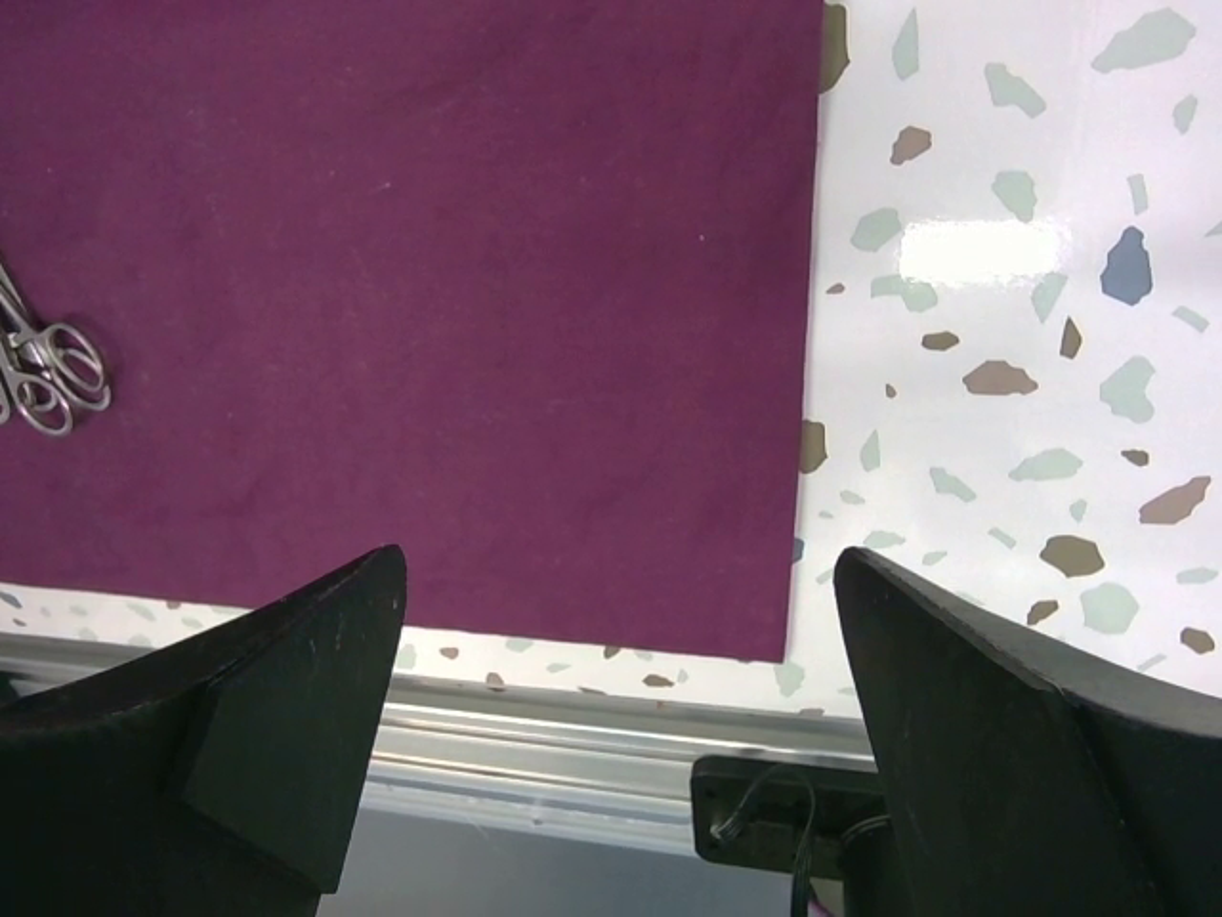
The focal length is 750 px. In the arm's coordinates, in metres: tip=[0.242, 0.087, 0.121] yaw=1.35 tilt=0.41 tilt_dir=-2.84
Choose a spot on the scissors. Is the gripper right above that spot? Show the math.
Scissors: pixel (52, 371)
Going straight down, the gripper lands at: (695, 358)
Gap right in the image ≈ -0.262 m
Gap up in the image ≈ -0.026 m
Image right, in the arm's axes = (cos(yaw), sin(yaw)) = (cos(1.35), sin(1.35)) = (0.219, 0.976)
Image up, in the arm's axes = (-sin(yaw), cos(yaw)) = (-0.976, 0.219)
Move = gap right × image right + gap up × image up = -0.262 × (0.219, 0.976) + (-0.026) × (-0.976, 0.219) = (-0.032, -0.261) m
Target = tip + move = (0.242, 0.087) + (-0.032, -0.261) = (0.210, -0.174) m
Length of the move = √((-0.032)² + (-0.261)²) = 0.263 m
Lined up (within 0.02 m)? 0.263 ≥ 0.02, so no
